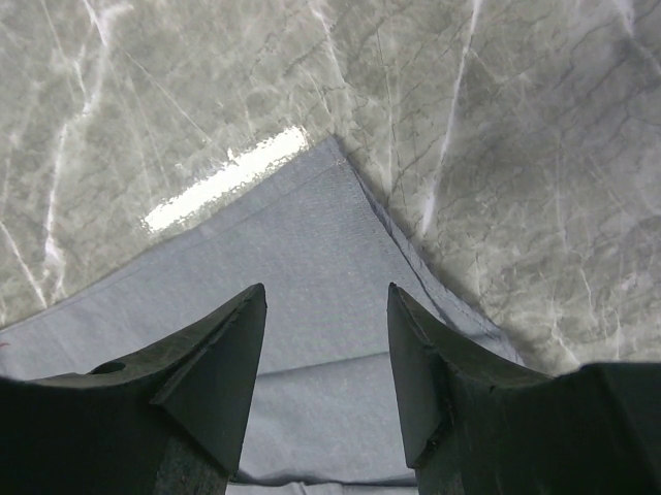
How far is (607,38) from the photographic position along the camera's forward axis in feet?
0.515

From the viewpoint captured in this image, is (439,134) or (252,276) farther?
(252,276)

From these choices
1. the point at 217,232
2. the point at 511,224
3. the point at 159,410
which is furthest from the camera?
the point at 217,232

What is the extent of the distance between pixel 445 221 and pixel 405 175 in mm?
29

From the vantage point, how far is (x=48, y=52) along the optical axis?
0.199 m

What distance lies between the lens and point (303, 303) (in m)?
0.224

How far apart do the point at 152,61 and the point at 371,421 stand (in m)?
0.227

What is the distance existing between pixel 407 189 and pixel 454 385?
13.7 cm

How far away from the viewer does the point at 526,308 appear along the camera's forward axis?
7.99 inches

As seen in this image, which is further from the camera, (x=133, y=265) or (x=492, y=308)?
(x=133, y=265)

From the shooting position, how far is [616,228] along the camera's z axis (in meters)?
0.181

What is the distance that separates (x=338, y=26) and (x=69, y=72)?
5.42 inches

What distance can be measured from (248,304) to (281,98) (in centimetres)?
10.8

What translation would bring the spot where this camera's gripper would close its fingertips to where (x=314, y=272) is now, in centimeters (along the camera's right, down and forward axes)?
(-0.8, -0.4, 6.7)

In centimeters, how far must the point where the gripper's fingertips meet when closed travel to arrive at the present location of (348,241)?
6.2

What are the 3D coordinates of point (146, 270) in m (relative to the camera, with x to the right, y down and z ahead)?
(-0.113, 0.015, 0.236)

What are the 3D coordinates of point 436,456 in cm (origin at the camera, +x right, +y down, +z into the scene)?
(1.8, 4.0, 7.6)

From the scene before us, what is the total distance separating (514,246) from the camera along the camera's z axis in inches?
7.59

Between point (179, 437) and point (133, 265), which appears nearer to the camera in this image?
point (179, 437)

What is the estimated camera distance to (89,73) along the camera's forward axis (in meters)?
0.200

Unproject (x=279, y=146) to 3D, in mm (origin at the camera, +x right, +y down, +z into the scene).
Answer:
(-29, -48, 196)

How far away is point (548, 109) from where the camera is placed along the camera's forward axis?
16.9 cm

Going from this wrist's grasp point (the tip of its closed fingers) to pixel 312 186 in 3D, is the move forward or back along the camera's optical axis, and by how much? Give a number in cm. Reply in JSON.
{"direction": "forward", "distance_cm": 5.0}

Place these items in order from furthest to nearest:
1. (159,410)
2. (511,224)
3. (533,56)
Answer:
(511,224) > (533,56) > (159,410)

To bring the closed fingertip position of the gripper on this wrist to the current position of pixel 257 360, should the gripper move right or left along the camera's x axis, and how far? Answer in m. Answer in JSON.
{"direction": "left", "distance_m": 0.022}

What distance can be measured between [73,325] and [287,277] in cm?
15.5

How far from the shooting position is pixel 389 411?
0.774ft
